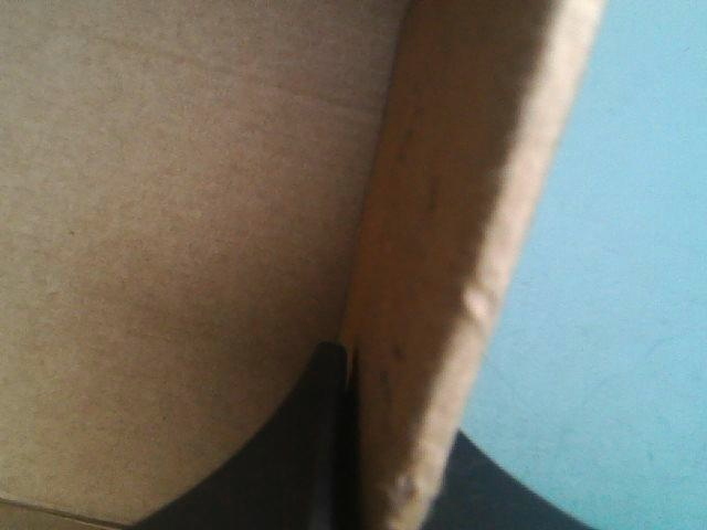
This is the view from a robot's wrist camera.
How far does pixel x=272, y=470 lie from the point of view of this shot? 72 mm
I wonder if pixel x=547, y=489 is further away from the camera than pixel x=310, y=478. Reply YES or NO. YES
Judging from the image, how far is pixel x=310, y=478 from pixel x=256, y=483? 7 mm
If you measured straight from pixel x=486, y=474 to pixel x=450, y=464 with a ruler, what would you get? 5 mm
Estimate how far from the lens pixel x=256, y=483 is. 68 mm
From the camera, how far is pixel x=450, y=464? 73 mm
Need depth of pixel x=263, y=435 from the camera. 81 mm
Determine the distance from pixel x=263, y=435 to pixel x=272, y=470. 10 mm
